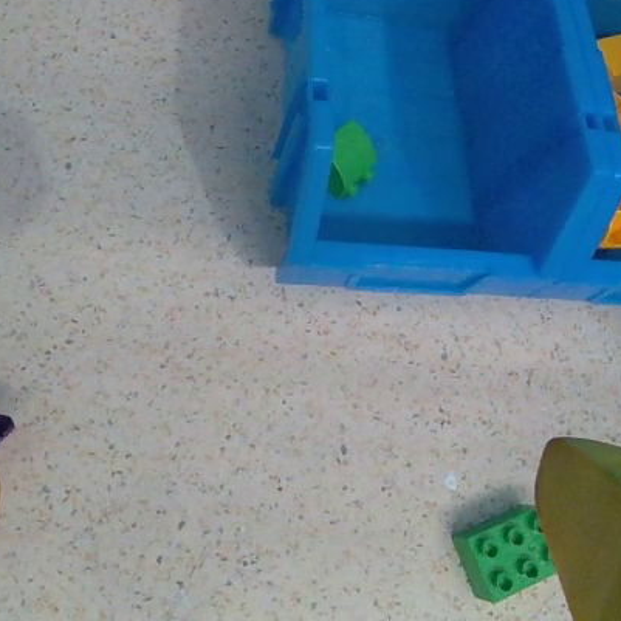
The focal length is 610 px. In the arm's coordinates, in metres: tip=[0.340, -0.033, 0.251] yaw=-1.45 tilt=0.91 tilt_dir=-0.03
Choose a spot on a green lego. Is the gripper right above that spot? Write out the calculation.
Green lego: at (505, 555)
Going straight down, the gripper lands at: (177, 502)
Error right in the picture: about 0.167 m
Error up in the picture: about -0.023 m
Picture right, in the arm's axes = (cos(yaw), sin(yaw)) = (cos(-1.45), sin(-1.45)) = (0.121, -0.993)
Picture up, in the arm's axes = (-sin(yaw), cos(yaw)) = (0.993, 0.121)
Move = error right * picture right + error up * picture up = 0.167 * (0.121, -0.993) + (-0.023) * (0.993, 0.121) = (-0.003, -0.169) m
Goal = tip + move = (0.340, -0.033) + (-0.003, -0.169) = (0.337, -0.202) m
Length of the move = sqrt((-0.003)^2 + (-0.169)^2) = 0.169 m
Lined up (within 0.02 m)? 0.169 >= 0.02, so no
